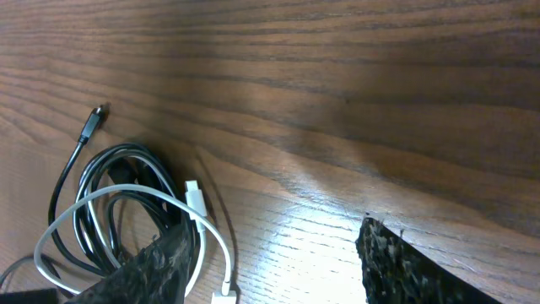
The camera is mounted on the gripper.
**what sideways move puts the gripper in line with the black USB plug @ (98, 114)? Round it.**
left: 5 inches

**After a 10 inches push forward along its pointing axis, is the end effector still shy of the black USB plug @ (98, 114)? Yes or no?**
no

